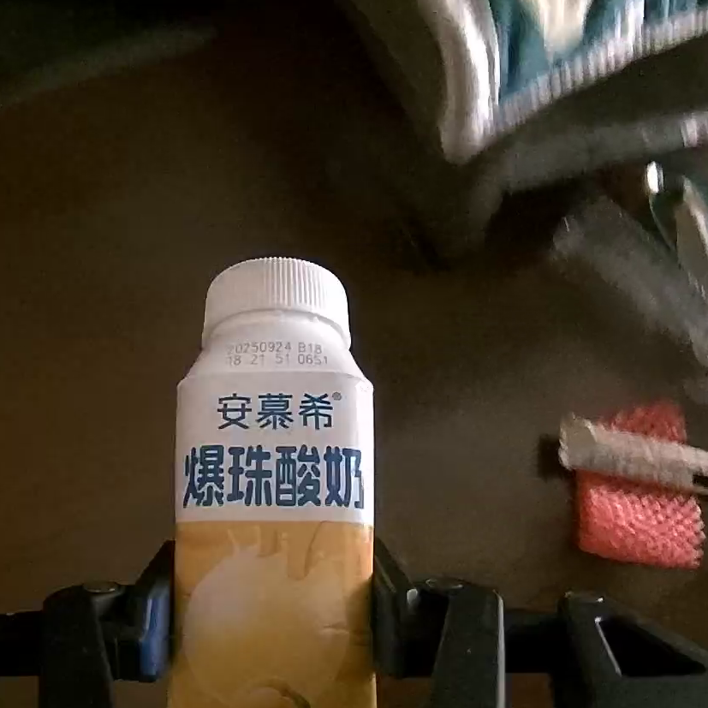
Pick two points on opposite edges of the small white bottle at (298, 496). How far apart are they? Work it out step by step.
Actual size ≈ 4.0 cm
Edge pixels: (175, 496), (373, 496)
Size in pixels = 373 − 175 = 198 px
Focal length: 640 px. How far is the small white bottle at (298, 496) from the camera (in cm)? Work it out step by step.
Depth = focal length × actual size / size in pixels = 640 × 4.0 / 198 = 12.9 cm
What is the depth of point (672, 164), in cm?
39.4
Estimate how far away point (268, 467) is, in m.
0.12
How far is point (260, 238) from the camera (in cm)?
40.5
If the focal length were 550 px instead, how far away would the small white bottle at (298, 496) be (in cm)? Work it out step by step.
Depth = focal length × actual size / size in pixels = 550 × 4.0 / 198 = 11.1 cm
